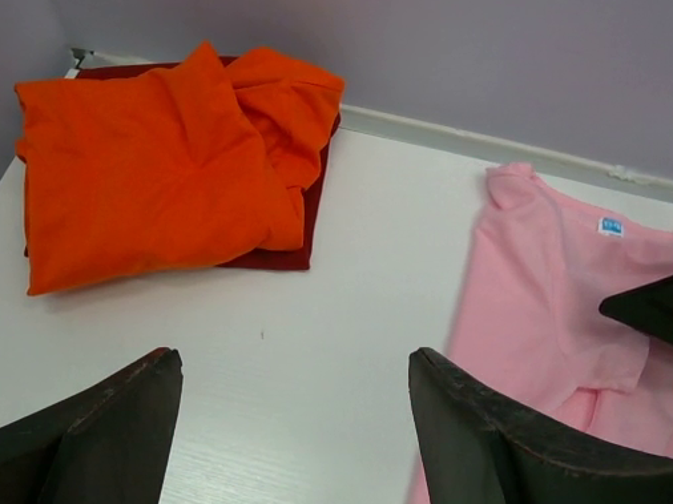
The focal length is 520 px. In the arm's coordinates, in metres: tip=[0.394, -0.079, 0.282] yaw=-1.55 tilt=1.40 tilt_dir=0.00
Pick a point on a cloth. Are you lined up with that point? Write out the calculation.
Cloth: at (150, 173)
Going straight down, the gripper lands at: (278, 498)
Gap right in the picture ≈ -0.113 m
Gap up in the picture ≈ 0.243 m
Picture right, in the arm's axes = (cos(yaw), sin(yaw)) = (cos(-1.55), sin(-1.55)) = (0.021, -1.000)
Picture up, in the arm's axes = (-sin(yaw), cos(yaw)) = (1.000, 0.021)
Move = gap right · picture right + gap up · picture up = -0.113 · (0.021, -1.000) + 0.243 · (1.000, 0.021) = (0.241, 0.118) m
Goal = tip + move = (0.394, -0.079) + (0.241, 0.118) = (0.635, 0.039) m
Distance to move = √(0.241² + 0.118²) = 0.268 m
Lined up (within 0.02 m)? 0.268 ≥ 0.02, so no
